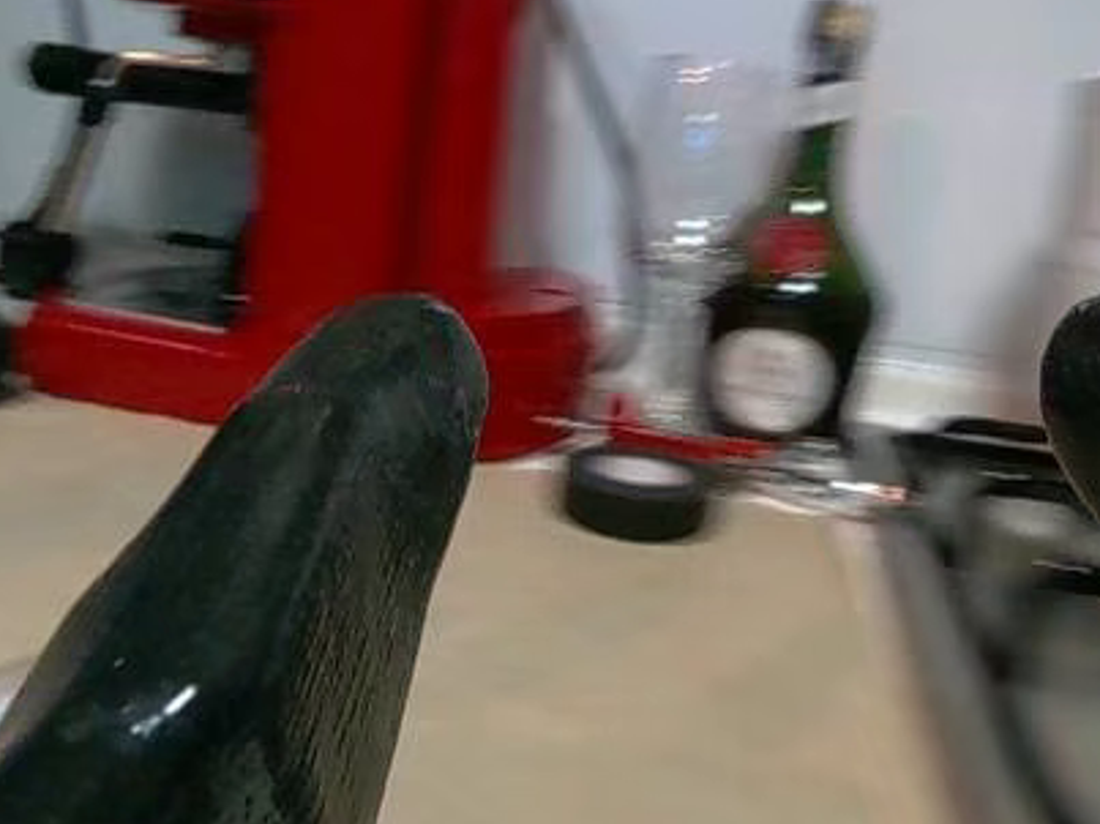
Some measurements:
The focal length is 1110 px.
Looking at the tape roll, how wide is it?
A: 0.061 meters B: 0.035 meters
Answer: A: 0.061 meters
Find the distance between the dark bottle and the camera.
A: 4.502 meters B: 2.270 meters C: 1.144 meters D: 0.577 meters
Answer: D: 0.577 meters
Give me the depth of the tape roll.
A: 0.443 meters B: 0.214 meters
Answer: A: 0.443 meters
